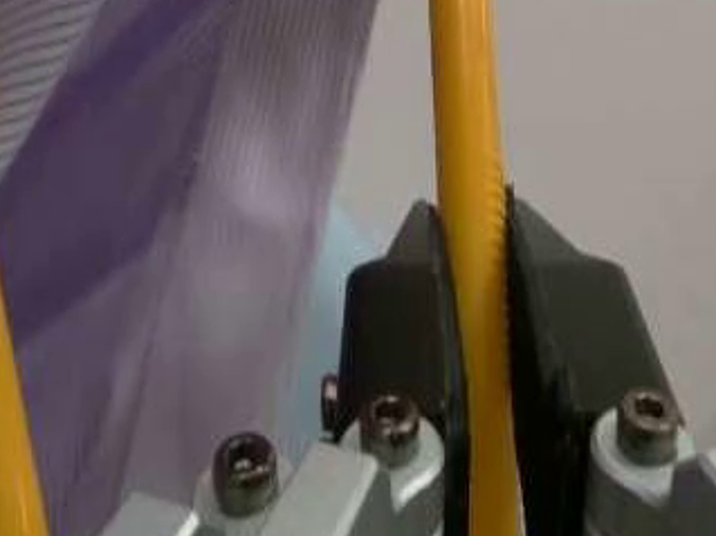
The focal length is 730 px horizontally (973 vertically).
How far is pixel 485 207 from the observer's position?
12.3 centimetres

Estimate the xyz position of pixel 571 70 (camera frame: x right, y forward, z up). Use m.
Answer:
(0.182, 0.610, 0.126)

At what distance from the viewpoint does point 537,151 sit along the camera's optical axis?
621 millimetres

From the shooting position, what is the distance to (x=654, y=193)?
625 mm

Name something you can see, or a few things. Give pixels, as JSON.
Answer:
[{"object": "shirt", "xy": [117, 34]}, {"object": "hanger", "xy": [463, 77]}]

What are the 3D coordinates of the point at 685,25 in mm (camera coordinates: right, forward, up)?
(281, 605, 156)

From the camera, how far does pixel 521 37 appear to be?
0.61 m

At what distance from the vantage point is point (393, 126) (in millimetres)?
643

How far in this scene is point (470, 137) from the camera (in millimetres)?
125

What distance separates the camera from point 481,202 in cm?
12.3

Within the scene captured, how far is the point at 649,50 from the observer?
1.993 ft
